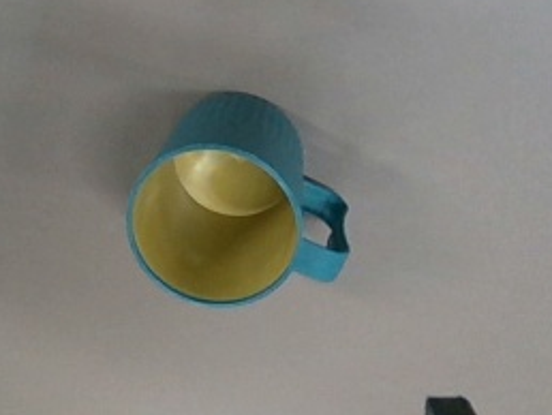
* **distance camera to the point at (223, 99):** 0.435 m
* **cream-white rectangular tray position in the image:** cream-white rectangular tray not found
